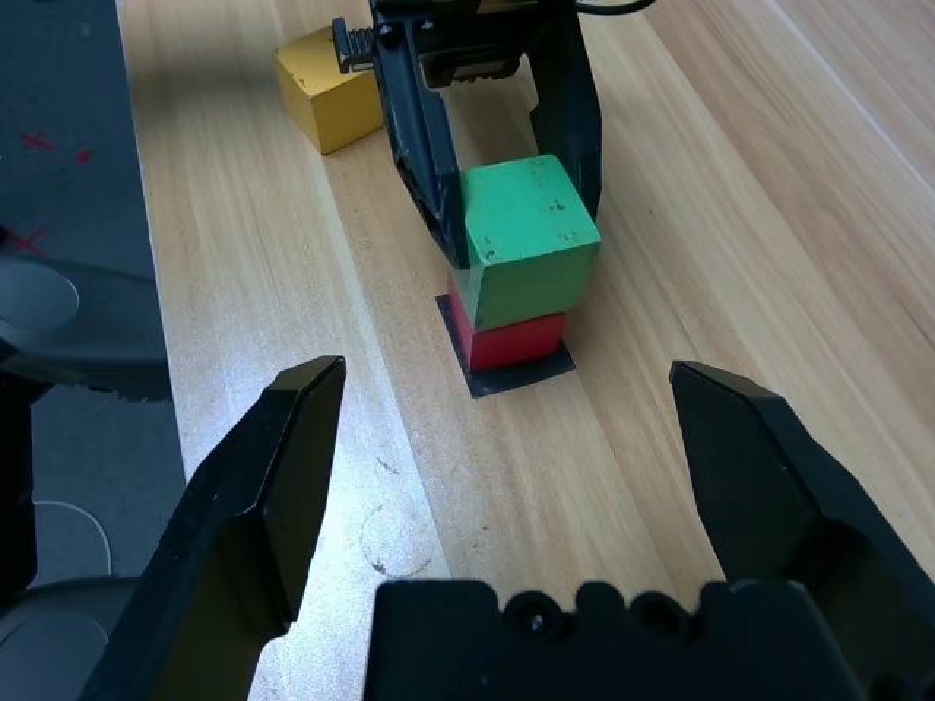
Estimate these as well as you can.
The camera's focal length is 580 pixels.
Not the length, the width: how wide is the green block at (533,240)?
The true width of the green block at (533,240) is 4.3 cm.
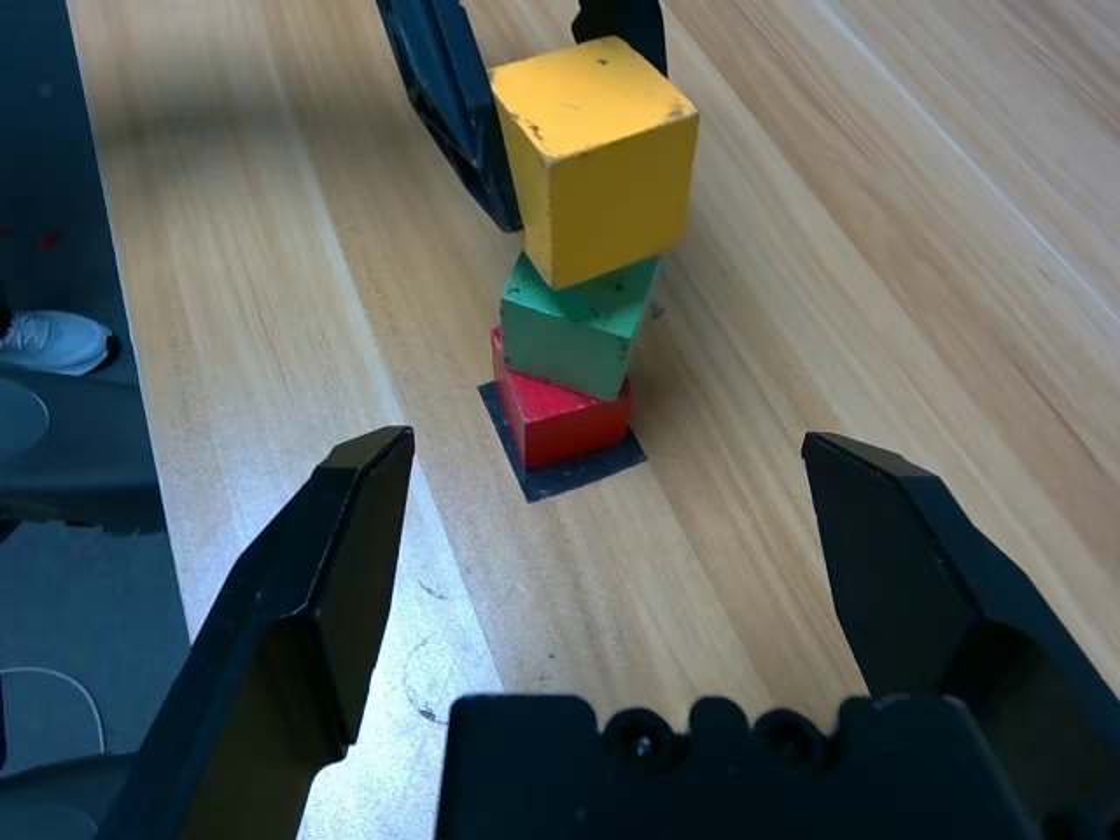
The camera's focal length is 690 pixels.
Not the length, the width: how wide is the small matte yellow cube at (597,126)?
The true width of the small matte yellow cube at (597,126) is 4.6 cm.
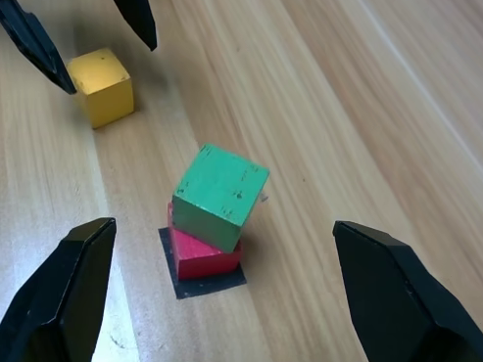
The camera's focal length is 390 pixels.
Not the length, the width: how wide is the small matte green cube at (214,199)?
The true width of the small matte green cube at (214,199) is 4.1 cm.
